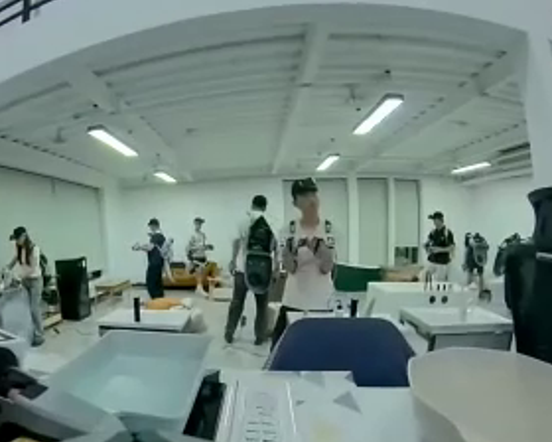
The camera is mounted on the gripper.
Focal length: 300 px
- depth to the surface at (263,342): 3.53 m
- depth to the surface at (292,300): 2.14 m
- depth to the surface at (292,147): 5.37 m
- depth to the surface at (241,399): 0.34 m
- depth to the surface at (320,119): 4.47 m
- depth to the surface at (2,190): 3.00 m
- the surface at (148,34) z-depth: 1.78 m
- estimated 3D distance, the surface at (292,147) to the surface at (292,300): 3.69 m
